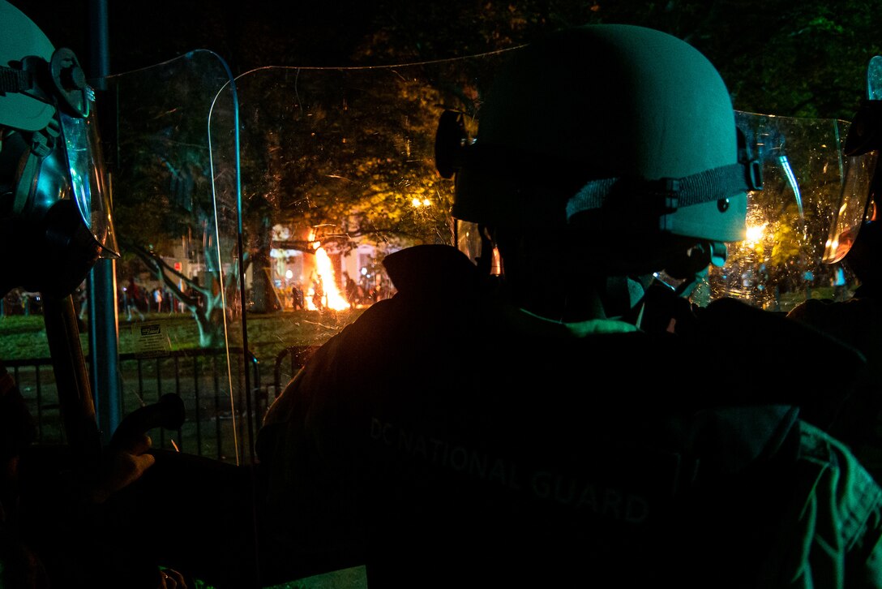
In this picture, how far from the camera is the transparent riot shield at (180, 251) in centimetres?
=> The depth is 112.6 cm.
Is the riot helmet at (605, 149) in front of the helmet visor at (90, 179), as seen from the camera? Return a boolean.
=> true
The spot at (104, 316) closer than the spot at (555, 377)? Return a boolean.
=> false
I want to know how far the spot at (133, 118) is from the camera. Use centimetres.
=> Roughly 110.8 cm from the viewpoint.
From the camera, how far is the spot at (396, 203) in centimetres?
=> Around 102.2 cm.
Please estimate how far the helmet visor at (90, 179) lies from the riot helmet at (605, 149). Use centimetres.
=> Best guess: 63.9 cm.
